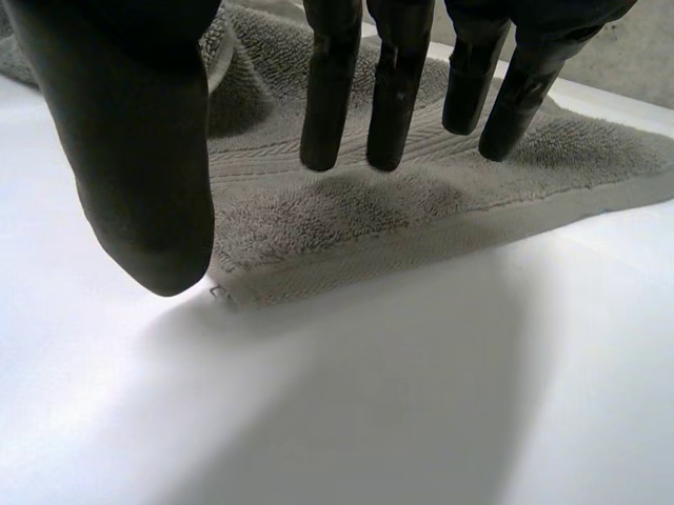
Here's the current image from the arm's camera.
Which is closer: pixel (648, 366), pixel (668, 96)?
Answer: Pixel (648, 366).
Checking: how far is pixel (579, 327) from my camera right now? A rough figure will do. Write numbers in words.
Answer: Fourteen centimetres.
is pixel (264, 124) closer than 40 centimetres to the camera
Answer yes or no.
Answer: Yes.
